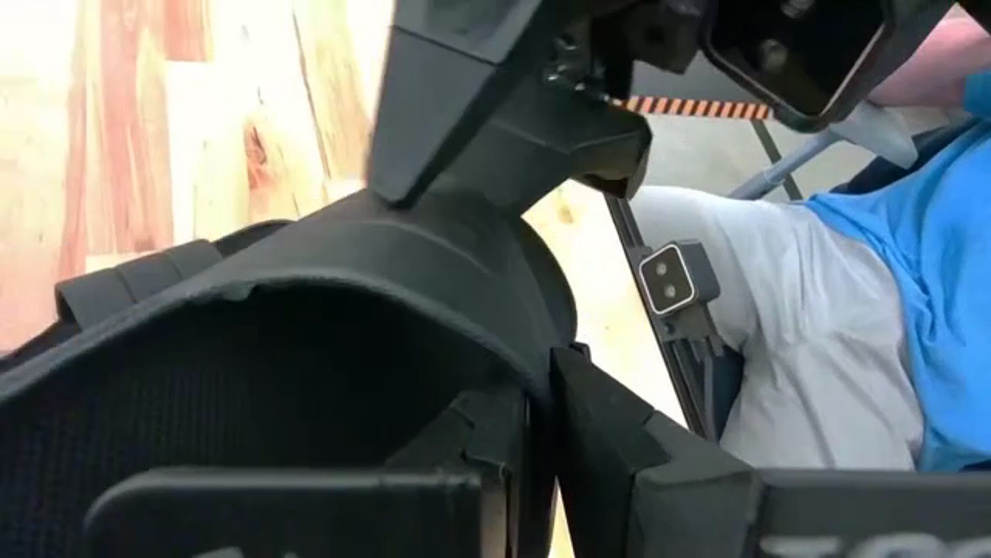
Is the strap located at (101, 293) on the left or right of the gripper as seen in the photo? Left.
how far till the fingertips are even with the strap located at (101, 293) Roughly 11.5 centimetres.
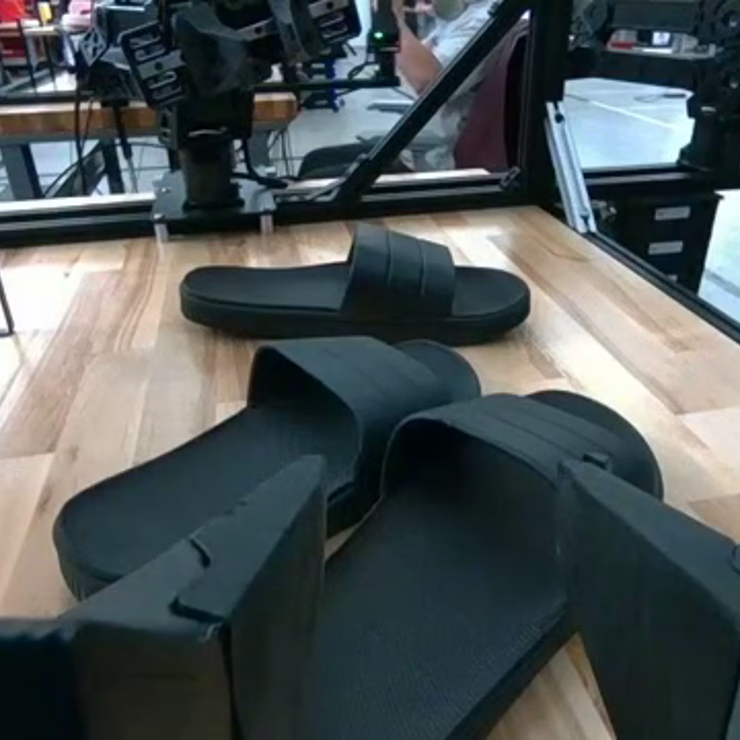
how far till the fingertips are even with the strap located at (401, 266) Roughly 38.4 centimetres.
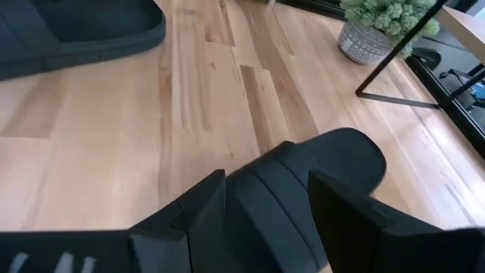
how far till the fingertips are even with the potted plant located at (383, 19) Roughly 30.6 centimetres.
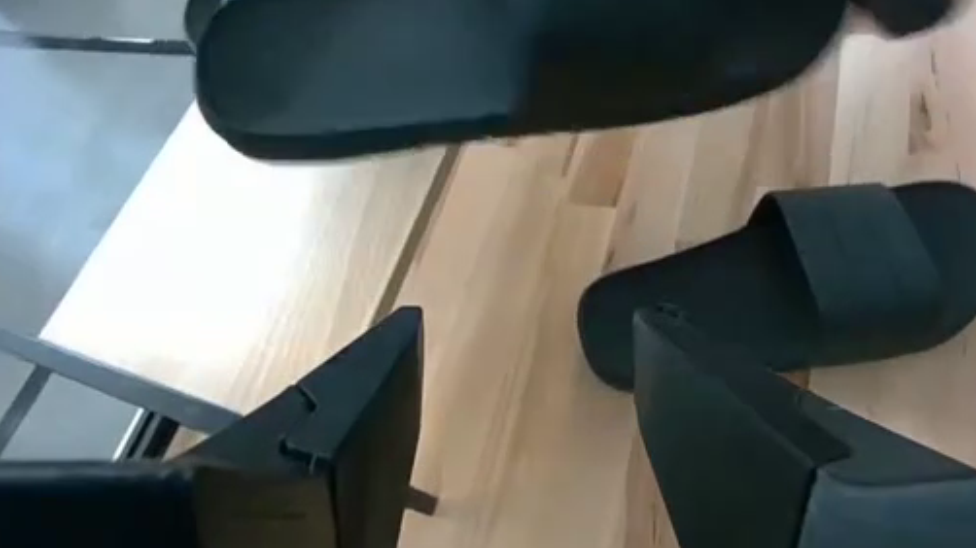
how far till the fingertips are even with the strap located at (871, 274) Roughly 20.5 centimetres.
